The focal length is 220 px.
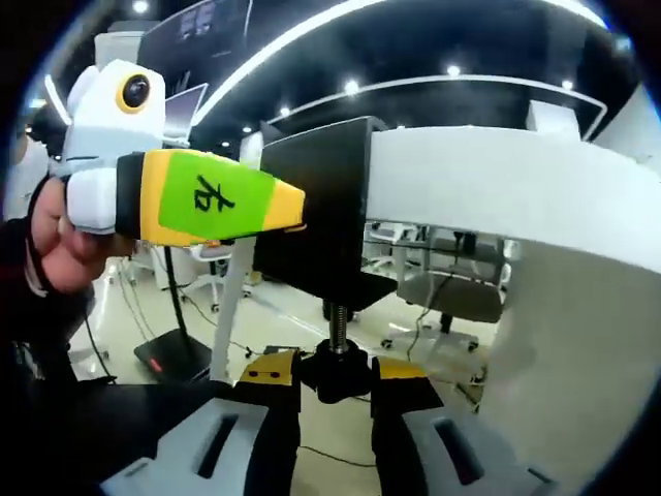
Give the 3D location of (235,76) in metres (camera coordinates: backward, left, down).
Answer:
(-2.088, 1.465, -2.411)

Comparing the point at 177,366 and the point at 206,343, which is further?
the point at 206,343

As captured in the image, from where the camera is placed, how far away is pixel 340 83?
2.734 m

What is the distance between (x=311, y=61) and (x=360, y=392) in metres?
3.506

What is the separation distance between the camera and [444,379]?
81.3cm

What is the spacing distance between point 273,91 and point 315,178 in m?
4.130

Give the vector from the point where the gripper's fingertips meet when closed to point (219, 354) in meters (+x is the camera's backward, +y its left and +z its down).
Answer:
(-0.509, 0.451, 0.332)

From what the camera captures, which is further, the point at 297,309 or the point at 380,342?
the point at 297,309

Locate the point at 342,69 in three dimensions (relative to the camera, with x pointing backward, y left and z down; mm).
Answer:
(-2409, -30, -2623)

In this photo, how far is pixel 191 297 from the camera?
1428 mm

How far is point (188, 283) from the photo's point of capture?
156.5 cm

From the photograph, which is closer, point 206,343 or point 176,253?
point 206,343

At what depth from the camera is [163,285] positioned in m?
1.477

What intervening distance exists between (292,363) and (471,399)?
101.8 centimetres

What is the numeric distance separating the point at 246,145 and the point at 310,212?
562.4cm

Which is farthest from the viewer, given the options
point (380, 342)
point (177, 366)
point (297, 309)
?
point (297, 309)

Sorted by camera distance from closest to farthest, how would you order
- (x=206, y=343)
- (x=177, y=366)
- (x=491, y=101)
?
(x=177, y=366)
(x=206, y=343)
(x=491, y=101)

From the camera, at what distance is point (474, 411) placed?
0.574m

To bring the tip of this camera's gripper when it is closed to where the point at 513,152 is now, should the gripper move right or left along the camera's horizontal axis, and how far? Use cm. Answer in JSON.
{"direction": "right", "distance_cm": 2.6}

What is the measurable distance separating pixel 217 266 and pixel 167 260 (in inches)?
33.81

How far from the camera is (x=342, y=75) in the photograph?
2550mm

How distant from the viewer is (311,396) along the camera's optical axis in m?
0.734

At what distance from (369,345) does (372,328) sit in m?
0.223

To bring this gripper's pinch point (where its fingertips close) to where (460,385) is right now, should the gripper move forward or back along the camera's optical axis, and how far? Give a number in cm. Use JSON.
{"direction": "forward", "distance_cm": 62.6}

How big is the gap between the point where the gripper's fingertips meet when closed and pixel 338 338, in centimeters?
3.6

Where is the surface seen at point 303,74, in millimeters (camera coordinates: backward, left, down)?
(-2554, 575, -2688)

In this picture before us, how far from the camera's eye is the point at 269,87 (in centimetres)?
282.2
